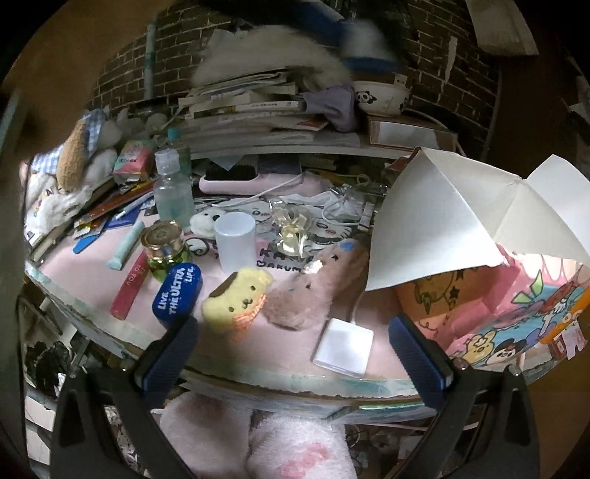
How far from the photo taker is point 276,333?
7.01 inches

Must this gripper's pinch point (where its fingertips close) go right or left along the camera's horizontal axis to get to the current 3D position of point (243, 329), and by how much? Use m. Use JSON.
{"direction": "left", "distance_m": 0.042}

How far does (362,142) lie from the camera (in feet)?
1.099

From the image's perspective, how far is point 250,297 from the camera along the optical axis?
17.7cm

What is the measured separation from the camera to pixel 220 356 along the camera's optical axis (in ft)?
0.514

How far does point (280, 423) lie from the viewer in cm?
25.4

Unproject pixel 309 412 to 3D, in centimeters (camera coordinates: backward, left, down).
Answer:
(-22.2, -1.7, 19.7)

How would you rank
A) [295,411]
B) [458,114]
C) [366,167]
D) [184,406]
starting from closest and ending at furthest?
1. [295,411]
2. [184,406]
3. [366,167]
4. [458,114]

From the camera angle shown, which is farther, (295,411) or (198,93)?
(198,93)

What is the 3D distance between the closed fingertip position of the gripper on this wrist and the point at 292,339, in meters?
0.059

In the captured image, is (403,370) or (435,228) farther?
(403,370)

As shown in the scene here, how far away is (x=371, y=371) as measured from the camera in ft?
0.506

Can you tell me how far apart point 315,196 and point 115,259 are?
0.296m

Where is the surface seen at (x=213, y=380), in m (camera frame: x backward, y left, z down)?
(-0.145, 0.063, 0.100)

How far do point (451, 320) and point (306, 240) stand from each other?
0.572 feet

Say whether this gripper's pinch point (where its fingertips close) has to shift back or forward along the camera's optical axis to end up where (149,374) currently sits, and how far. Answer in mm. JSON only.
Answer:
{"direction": "back", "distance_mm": 73}

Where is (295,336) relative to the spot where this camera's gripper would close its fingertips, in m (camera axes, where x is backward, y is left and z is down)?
(-0.048, 0.001, 0.036)

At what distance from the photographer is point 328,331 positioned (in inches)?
6.82

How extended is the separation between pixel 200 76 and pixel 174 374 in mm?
565

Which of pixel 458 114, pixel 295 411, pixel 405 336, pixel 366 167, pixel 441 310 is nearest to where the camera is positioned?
pixel 405 336

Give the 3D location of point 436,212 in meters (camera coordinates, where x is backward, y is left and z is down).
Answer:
(-0.106, -0.078, -0.021)

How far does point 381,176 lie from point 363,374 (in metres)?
0.363

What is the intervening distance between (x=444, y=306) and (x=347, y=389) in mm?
95

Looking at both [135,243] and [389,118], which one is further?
[389,118]

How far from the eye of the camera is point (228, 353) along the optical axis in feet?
0.522

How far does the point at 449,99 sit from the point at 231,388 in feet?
2.788

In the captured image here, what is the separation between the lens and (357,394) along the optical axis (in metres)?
0.140
